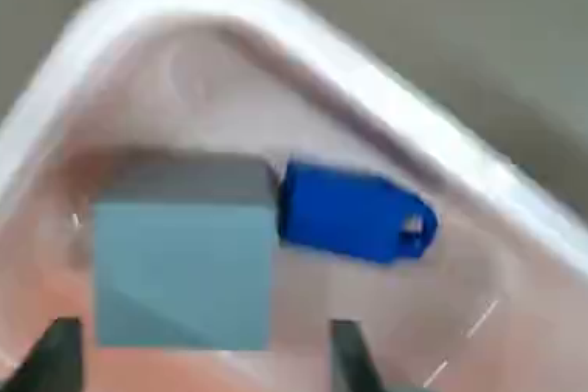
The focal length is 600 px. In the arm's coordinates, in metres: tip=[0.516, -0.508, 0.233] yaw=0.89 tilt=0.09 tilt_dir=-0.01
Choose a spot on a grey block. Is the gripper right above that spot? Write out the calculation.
Grey block: pixel (183, 250)
Where the gripper would land: (212, 205)
Offset right in the picture ≈ -0.013 m
Offset up in the picture ≈ -0.020 m
Picture right, in the arm's axes = (cos(yaw), sin(yaw)) = (cos(0.89), sin(0.89)) = (0.629, 0.777)
Picture up, in the arm's axes = (-sin(yaw), cos(yaw)) = (-0.777, 0.629)
Move = offset right × picture right + offset up × picture up = -0.013 × (0.629, 0.777) + (-0.020) × (-0.777, 0.629) = (0.007, -0.023) m
New position = tip + move = (0.516, -0.508) + (0.007, -0.023) = (0.523, -0.531) m
Distance to move = √(0.007² + (-0.023)²) = 0.024 m
Lined up (within 0.02 m)? 0.024 ≥ 0.02, so no
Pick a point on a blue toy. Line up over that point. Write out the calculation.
Blue toy: pixel (359, 216)
Where the gripper would land: (212, 205)
Offset right in the picture ≈ 0.083 m
Offset up in the picture ≈ -0.024 m
Picture right, in the arm's axes = (cos(yaw), sin(yaw)) = (cos(0.89), sin(0.89)) = (0.629, 0.777)
Picture up, in the arm's axes = (-sin(yaw), cos(yaw)) = (-0.777, 0.629)
Move = offset right × picture right + offset up × picture up = 0.083 × (0.629, 0.777) + (-0.024) × (-0.777, 0.629) = (0.071, 0.049) m
New position = tip + move = (0.516, -0.508) + (0.071, 0.049) = (0.587, -0.459) m
Distance to move = √(0.071² + 0.049²) = 0.086 m
Lined up already (within 0.02 m)? 0.086 ≥ 0.02, so no
